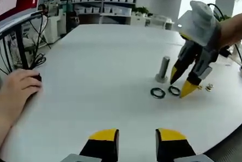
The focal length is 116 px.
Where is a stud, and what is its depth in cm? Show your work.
Location: (164, 69)
Edges: (160, 82), (164, 56)
Size in the image = sqrt((164 - 160)**2 + (82 - 56)**2) = 26 px
Real size ~ 6.9 cm
Depth = focal length * real size / size in the image = 116 * 6.9 / 26 = 30.8 cm
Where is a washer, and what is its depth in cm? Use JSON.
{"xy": [174, 90], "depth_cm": 27.9}
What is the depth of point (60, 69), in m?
0.289
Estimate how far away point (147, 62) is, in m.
0.391
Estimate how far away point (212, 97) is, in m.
0.272
